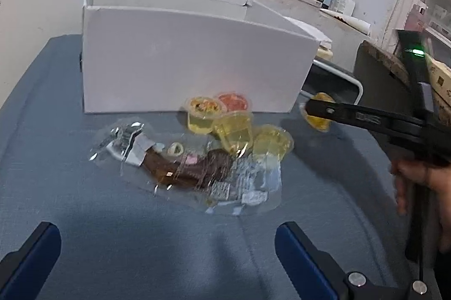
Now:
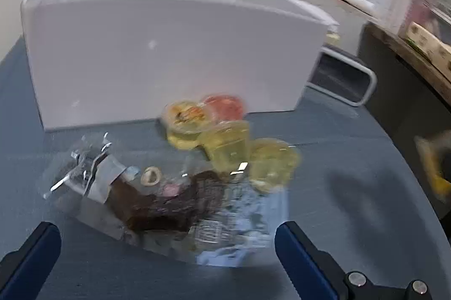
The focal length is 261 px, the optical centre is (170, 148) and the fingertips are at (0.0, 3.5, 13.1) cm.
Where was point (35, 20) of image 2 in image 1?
[93, 23]
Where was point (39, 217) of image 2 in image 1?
[86, 174]
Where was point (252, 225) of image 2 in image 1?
[254, 186]
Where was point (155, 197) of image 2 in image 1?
[179, 164]
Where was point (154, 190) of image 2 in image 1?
[178, 159]
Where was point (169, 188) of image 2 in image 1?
[189, 158]
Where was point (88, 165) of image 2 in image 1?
[127, 137]
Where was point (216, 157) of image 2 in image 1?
[226, 140]
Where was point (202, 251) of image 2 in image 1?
[216, 204]
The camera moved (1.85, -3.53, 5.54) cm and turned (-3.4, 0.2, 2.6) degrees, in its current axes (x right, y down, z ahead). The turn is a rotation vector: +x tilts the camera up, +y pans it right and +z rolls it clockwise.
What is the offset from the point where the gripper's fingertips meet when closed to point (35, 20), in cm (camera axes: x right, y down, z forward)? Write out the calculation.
In image 1: (93, 23)
Lens distortion: too large to triangulate
Estimated depth ≈ 14.6 cm
Right of the camera ≈ -9.3 cm
Down from the camera ≈ -8.8 cm
From the fingertips = (right, down, depth) - fingertips = (-9.3, -8.8, 14.6) - (0.0, 3.5, 13.1) = (-9.3, -12.3, 1.5) cm
Between the fingers? no
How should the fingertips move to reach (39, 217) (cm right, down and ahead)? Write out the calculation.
In image 1: (86, 174)
Lens distortion: too large to triangulate
Estimated depth ≈ 16.2 cm
Right of the camera ≈ -9.2 cm
Down from the camera ≈ 4.9 cm
From the fingertips = (right, down, depth) - fingertips = (-9.2, 4.9, 16.2) - (0.0, 3.5, 13.1) = (-9.2, 1.4, 3.1) cm
Between the fingers? no
